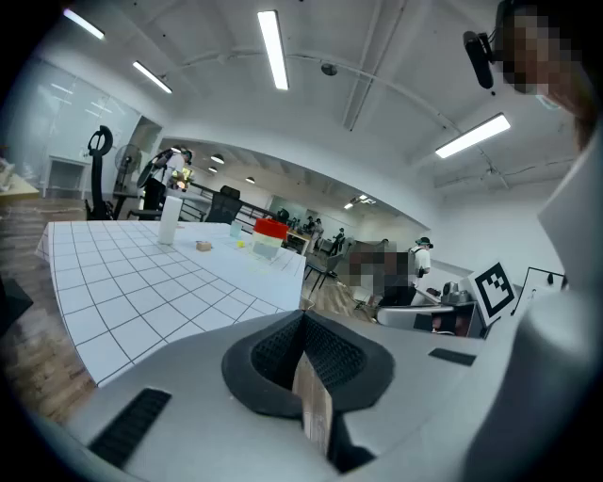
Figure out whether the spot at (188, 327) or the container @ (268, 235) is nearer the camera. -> the spot at (188, 327)
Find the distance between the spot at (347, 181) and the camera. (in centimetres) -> 272.9 cm
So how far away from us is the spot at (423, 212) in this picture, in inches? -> 104.7 in
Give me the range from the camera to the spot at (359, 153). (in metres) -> 2.624 m
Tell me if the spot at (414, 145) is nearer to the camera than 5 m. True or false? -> true
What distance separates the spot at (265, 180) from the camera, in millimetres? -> 4999 mm
